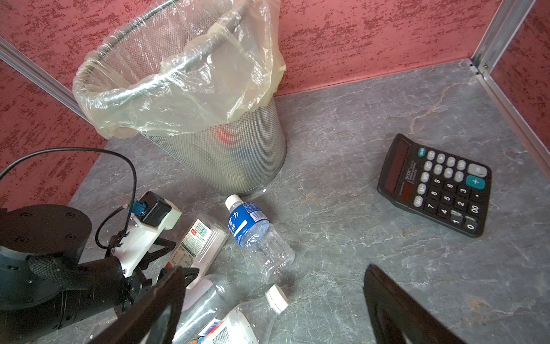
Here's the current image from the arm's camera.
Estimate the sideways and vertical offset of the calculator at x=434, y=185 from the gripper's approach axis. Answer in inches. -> right 10.2 / down 2.9
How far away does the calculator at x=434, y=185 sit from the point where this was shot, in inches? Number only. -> 12.0
